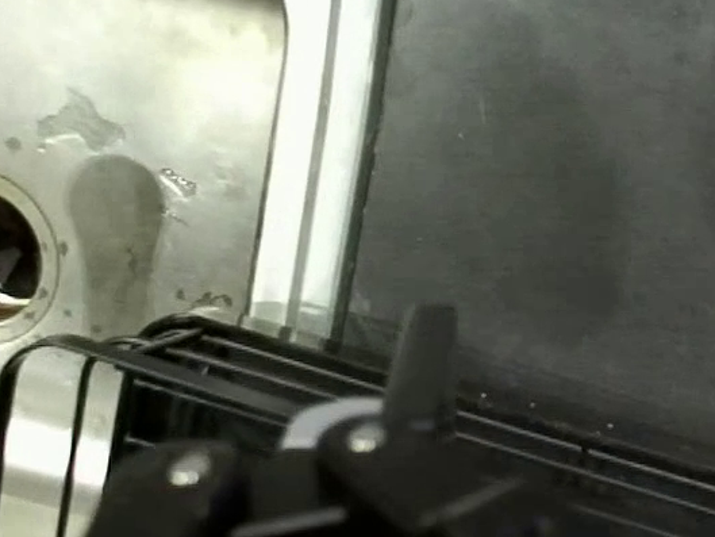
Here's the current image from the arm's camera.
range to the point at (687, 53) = 40.1 centimetres
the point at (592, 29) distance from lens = 41.0 centimetres
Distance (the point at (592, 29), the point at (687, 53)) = 4.2 centimetres
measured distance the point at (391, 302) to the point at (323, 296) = 3.1 centimetres
